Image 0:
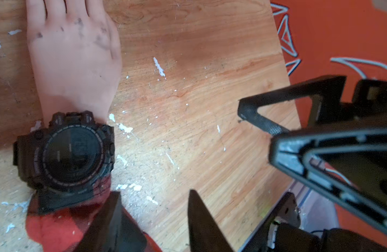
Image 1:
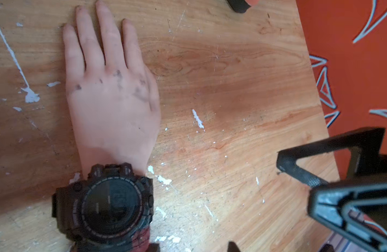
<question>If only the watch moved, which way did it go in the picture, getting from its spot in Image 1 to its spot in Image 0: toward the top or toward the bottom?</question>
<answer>toward the top</answer>
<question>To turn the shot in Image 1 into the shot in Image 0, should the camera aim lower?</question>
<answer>yes</answer>
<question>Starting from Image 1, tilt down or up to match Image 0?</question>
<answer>down</answer>
